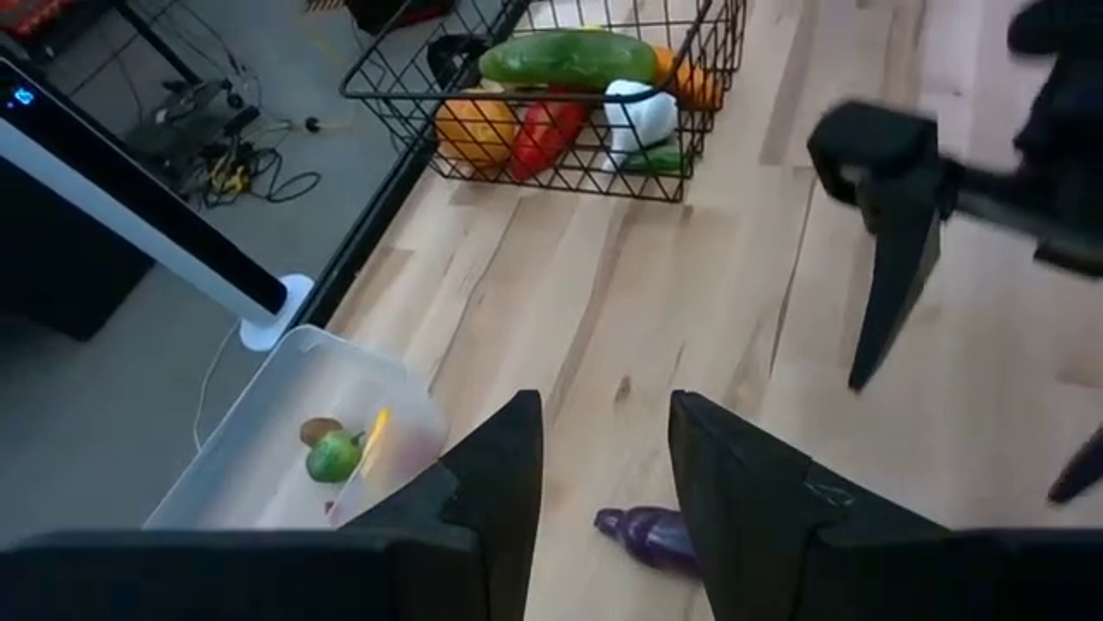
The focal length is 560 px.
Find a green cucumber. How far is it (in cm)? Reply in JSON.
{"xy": [573, 59], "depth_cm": 45.5}
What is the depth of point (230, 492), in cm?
38.4
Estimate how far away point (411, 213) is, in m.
0.527
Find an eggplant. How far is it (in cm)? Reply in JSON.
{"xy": [645, 528], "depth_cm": 28.3}
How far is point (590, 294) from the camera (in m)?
0.405
